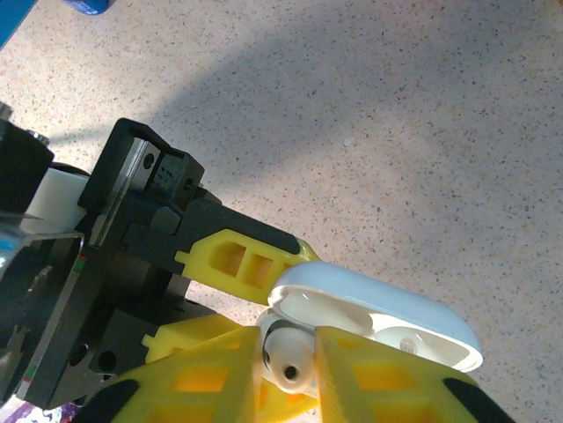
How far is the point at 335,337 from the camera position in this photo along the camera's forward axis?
81mm

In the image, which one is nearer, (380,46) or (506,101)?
(506,101)

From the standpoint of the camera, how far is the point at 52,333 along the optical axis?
103mm

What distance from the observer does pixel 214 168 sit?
378 millimetres

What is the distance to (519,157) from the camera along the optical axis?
0.980 feet

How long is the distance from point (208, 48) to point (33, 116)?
0.862 feet

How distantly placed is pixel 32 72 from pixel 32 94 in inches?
1.24

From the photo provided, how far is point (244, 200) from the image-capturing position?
36.5 cm

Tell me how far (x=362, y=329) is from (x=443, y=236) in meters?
0.249

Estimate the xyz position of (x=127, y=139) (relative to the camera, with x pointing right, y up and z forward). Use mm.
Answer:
(-53, 26, 117)

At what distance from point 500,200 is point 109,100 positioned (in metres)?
0.444

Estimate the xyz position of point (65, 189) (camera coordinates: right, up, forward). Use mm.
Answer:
(-69, 8, 108)

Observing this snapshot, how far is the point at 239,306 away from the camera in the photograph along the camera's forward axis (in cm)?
35.7

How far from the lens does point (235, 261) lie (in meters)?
0.117

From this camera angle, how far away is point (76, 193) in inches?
4.37

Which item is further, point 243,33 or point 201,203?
point 243,33

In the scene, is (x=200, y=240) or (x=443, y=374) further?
(x=200, y=240)

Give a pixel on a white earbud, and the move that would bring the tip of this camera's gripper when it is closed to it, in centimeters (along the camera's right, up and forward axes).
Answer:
(288, 363), offset (0.0, -0.8, 0.6)
